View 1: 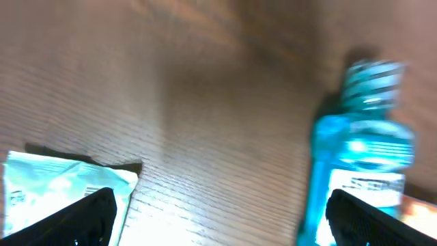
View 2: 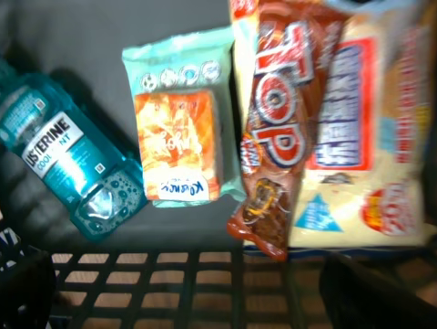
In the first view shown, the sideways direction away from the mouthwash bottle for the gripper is left.
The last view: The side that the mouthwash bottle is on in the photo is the left.
